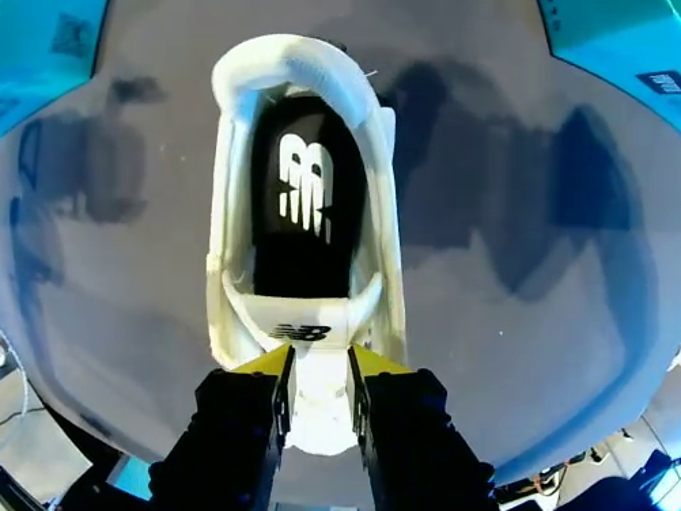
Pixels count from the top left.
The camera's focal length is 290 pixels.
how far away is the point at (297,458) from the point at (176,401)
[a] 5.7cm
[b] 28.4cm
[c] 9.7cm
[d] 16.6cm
[d] 16.6cm
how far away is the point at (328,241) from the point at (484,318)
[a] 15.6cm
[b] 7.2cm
[a] 15.6cm
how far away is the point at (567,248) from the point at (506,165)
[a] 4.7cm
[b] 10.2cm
[b] 10.2cm
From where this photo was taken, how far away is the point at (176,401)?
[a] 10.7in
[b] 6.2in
[a] 10.7in
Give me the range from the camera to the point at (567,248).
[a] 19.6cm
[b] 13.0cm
[a] 19.6cm
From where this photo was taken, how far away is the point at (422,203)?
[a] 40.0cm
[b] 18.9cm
[b] 18.9cm
